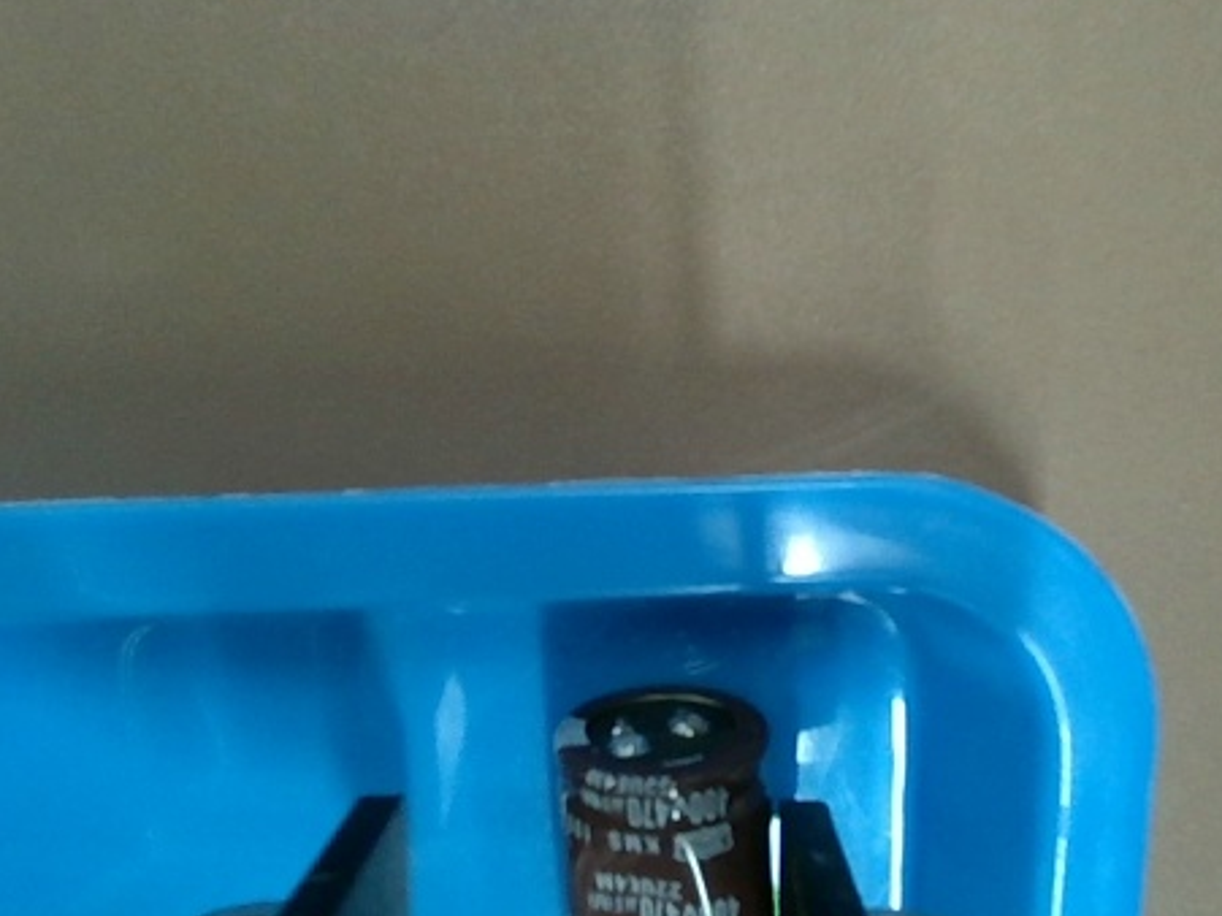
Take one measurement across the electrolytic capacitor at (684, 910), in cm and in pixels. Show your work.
Physical size ≈ 2.8 cm
Edge pixels: (569, 914), (770, 908)
Size in the image = √((770 - 569)² + (914 - 908)²) = 201 px
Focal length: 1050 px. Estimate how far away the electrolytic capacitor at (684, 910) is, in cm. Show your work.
Depth = focal length × physical size / size in the image = 1050 × 2.8 / 201 = 14.6 cm
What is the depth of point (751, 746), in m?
0.142
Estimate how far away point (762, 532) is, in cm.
12.4
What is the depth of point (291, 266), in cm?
14.9
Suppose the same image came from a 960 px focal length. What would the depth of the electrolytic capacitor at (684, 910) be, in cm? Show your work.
Depth = focal length × physical size / size in the image = 960 × 2.8 / 201 = 13.4 cm
